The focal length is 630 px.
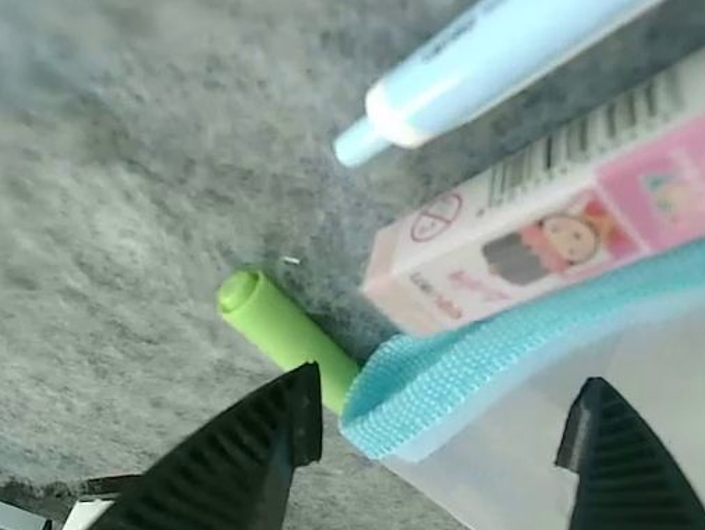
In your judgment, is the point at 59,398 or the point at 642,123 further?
the point at 59,398

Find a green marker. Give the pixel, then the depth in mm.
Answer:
(276, 327), 120 mm

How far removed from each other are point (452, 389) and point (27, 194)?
8.7 cm

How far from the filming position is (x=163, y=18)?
88mm

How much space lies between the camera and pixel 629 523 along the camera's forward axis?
0.085 m

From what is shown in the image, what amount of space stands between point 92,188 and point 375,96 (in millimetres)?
59

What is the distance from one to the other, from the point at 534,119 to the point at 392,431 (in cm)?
6.6

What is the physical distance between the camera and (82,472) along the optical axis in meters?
0.227

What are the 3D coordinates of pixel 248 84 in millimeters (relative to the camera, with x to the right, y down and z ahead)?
(-15, -26, 92)

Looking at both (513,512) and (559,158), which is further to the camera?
(513,512)

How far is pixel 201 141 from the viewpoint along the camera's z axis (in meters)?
0.102

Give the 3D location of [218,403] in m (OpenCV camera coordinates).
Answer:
(-0.035, 0.037, 0.166)

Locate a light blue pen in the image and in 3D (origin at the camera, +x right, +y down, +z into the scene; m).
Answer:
(524, 29), at (0.020, -0.027, 0.074)

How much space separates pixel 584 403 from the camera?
0.383ft

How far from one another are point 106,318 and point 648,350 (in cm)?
11.6

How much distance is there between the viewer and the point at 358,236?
0.109 metres

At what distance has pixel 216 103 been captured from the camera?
9.6cm

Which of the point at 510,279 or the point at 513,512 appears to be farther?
the point at 513,512

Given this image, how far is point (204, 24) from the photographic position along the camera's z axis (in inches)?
3.42
